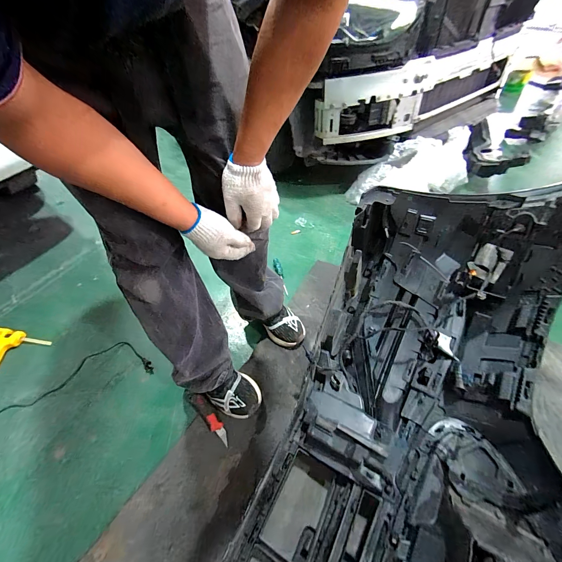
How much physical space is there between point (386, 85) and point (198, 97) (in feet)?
3.233

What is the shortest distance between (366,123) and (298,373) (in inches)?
42.65

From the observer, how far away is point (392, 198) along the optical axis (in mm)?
644

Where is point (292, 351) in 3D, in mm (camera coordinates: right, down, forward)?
(35, 218, 840)

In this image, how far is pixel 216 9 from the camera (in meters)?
0.415

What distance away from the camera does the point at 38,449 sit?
0.721 m

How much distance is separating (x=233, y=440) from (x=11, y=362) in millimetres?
799

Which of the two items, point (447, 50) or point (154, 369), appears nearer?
point (154, 369)

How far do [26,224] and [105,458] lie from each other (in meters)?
1.444

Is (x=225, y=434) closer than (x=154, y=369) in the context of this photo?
Yes

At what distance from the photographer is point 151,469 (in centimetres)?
66.4

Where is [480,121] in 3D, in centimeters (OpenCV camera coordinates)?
(110.9, -88.5, 151.4)

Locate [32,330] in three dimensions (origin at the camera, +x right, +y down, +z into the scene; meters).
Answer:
(-0.878, 0.174, 0.964)

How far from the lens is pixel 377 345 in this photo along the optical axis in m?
0.659

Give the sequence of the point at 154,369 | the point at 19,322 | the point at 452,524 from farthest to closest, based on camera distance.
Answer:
the point at 19,322
the point at 154,369
the point at 452,524

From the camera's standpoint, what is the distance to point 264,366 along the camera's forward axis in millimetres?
808

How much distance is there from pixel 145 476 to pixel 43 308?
0.789 m

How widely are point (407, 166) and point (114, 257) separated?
1.264 metres

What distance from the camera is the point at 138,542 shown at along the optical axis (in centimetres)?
57.5

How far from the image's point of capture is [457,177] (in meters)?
1.266

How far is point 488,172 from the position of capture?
121.6cm

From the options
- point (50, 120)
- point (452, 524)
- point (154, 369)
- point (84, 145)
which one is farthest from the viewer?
point (154, 369)

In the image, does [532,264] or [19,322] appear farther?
[19,322]
